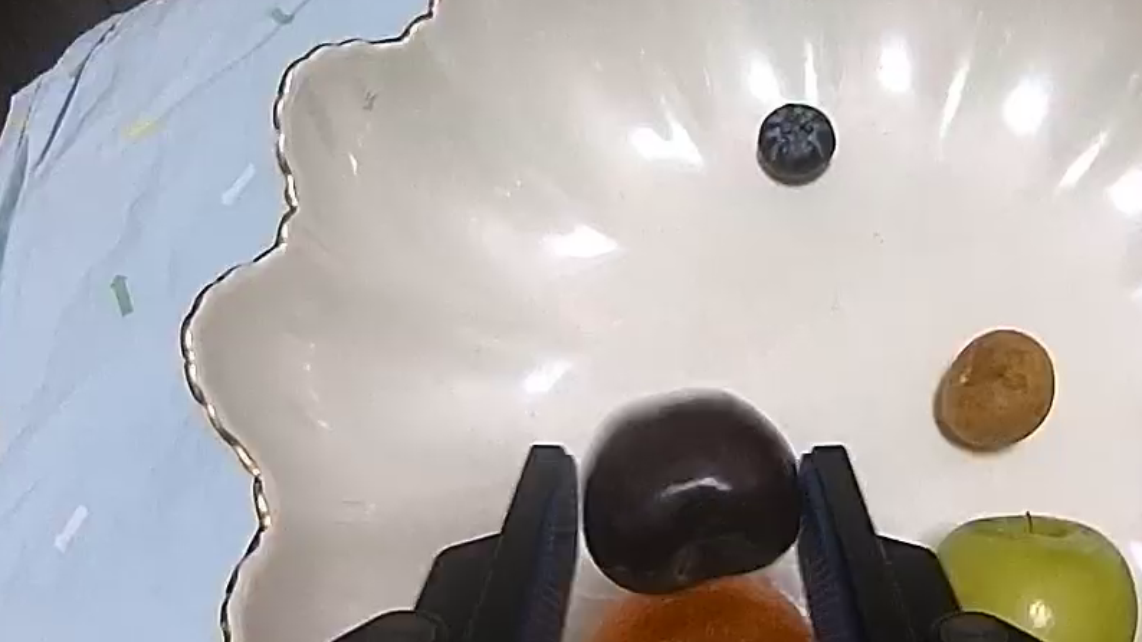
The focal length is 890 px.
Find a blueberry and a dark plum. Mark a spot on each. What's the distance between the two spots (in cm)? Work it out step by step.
Blueberry: at (796, 136), depth ~ 23.7 cm
Dark plum: at (692, 487), depth ~ 10.6 cm
Gap across the image ~ 6.6 cm
Depth gap = 23.7 - 10.6 = 13.1 cm
Distance = sqrt(gap across the image**2 + depth gap**2) = sqrt(6.6**2 + 13.1**2) = 14.7 cm
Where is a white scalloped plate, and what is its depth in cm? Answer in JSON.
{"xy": [532, 226], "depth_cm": 22.7}
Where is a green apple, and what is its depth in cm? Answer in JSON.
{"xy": [1052, 577], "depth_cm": 14.6}
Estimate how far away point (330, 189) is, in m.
0.19
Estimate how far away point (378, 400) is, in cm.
18.5
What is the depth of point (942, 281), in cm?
23.1
